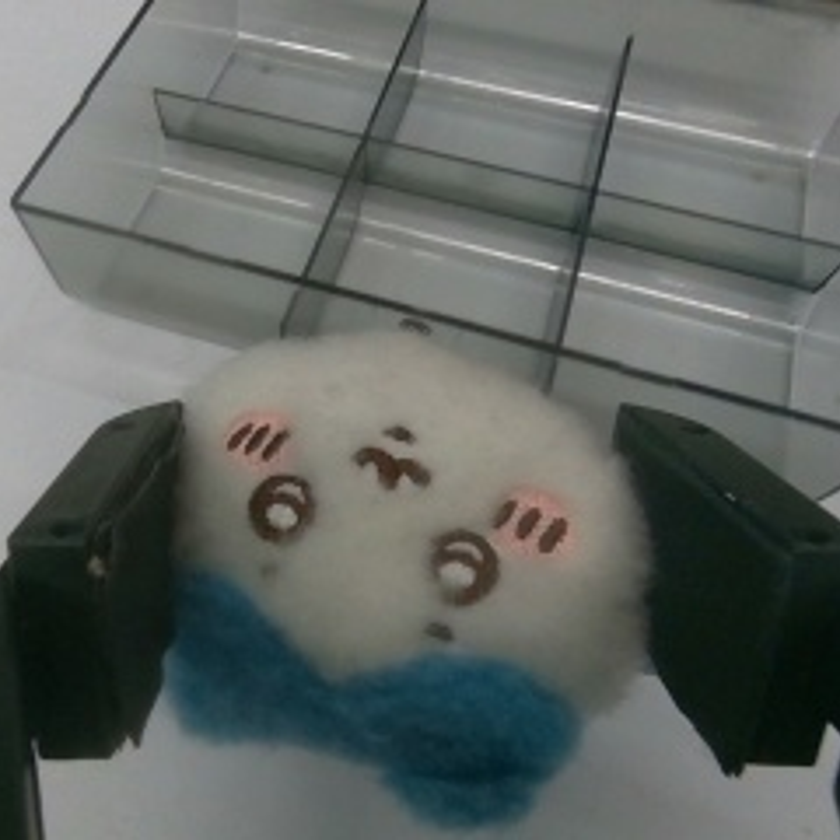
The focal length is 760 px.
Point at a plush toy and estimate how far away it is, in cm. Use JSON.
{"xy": [411, 540], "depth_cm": 7.2}
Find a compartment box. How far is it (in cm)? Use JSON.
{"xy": [593, 183], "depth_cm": 18.7}
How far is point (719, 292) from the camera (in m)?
0.195
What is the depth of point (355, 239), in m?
0.209
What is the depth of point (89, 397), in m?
0.193
